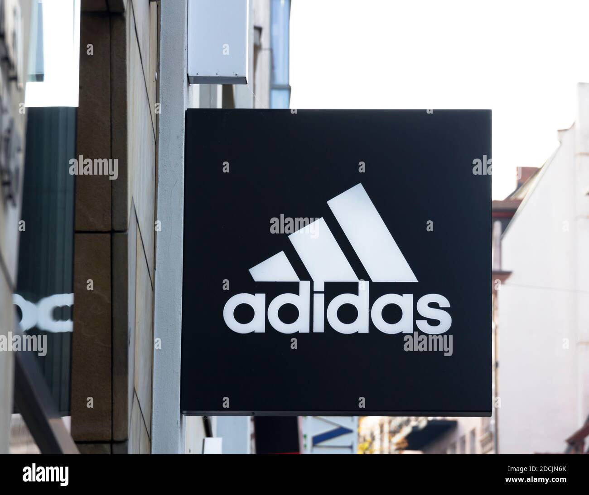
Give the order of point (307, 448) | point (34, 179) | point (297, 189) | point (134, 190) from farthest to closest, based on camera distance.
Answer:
point (307, 448), point (297, 189), point (134, 190), point (34, 179)

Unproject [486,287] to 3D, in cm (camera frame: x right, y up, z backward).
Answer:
(106, -22, -974)

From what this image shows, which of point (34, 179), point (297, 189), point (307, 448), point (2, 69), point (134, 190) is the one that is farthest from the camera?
point (307, 448)

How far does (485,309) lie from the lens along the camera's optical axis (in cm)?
971

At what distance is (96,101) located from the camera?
7621 millimetres

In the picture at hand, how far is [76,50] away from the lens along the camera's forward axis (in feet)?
24.8

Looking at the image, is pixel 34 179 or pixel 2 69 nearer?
pixel 2 69

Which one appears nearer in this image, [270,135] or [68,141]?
[68,141]

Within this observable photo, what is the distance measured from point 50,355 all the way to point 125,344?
0.71 metres

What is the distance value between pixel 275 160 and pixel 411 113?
87 cm

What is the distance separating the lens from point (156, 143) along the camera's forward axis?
10.5m

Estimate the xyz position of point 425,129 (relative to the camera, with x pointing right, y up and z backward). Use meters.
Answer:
(0.75, 0.68, -10.09)

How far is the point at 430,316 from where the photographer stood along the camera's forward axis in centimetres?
962

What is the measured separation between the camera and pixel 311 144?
998cm

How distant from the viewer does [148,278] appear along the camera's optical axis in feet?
31.6

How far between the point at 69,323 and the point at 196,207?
2.56 metres

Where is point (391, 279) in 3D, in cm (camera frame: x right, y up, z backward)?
(53, -18, -970)

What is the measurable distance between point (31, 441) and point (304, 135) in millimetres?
4600

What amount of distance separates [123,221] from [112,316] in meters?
0.42

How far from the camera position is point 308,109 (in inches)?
396

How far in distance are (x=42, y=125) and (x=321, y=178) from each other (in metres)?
3.41

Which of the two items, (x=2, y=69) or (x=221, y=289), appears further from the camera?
(x=221, y=289)
